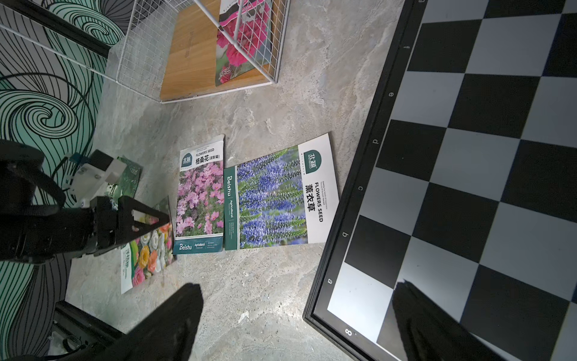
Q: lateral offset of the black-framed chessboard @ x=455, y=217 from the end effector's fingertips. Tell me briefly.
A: About 11.2 centimeters right.
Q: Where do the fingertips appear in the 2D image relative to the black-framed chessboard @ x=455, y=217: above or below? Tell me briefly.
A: In the 2D image, the fingertips are below the black-framed chessboard @ x=455, y=217.
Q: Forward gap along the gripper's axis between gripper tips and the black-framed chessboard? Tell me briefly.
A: About 5.3 centimeters along the axis.
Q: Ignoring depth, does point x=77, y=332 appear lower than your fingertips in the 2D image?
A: Yes.
